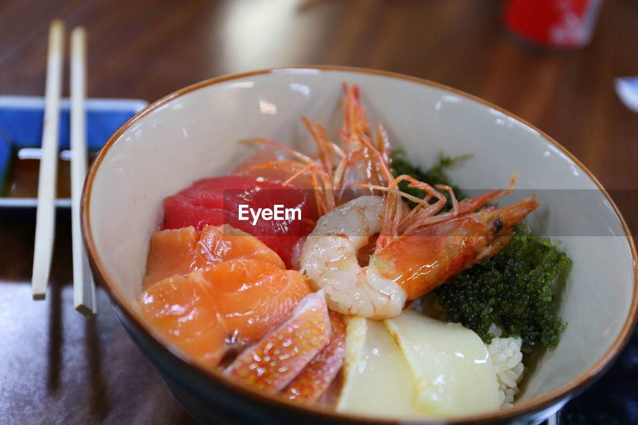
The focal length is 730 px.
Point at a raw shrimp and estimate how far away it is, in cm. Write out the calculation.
Position in the image: (402, 247)
Endpoints: (307, 274), (537, 205)
Size in pixels = sqrt((537 - 307)^2 + (274 - 205)^2) = 240 px
Real size ≈ 8.1 cm
Depth = focal length * real size / size in pixels = 730 * 8.1 / 240 = 24.6 cm
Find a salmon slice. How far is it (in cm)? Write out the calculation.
Position in the image: (222, 306)
Endpoints: (148, 321), (309, 286)
Size in pixels = sqrt((309 - 148)^2 + (321 - 286)^2) = 165 px
Real size ≈ 4.9 cm
Depth = focal length * real size / size in pixels = 730 * 4.9 / 165 = 21.7 cm
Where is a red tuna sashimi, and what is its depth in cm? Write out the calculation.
Position in the image: (229, 201)
Endpoints: (165, 198), (314, 220)
Size in pixels = sqrt((314 - 165)^2 + (220 - 198)^2) = 151 px
Real size ≈ 5.4 cm
Depth = focal length * real size / size in pixels = 730 * 5.4 / 151 = 26.1 cm
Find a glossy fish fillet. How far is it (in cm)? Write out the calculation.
Position in the image: (201, 250)
Endpoints: (148, 256), (273, 251)
Size in pixels = sqrt((273 - 148)^2 + (256 - 251)^2) = 125 px
Real size ≈ 4.1 cm
Depth = focal length * real size / size in pixels = 730 * 4.1 / 125 = 23.9 cm
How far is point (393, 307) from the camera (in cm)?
22.9
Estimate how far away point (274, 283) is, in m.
0.23
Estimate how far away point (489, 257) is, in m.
0.25
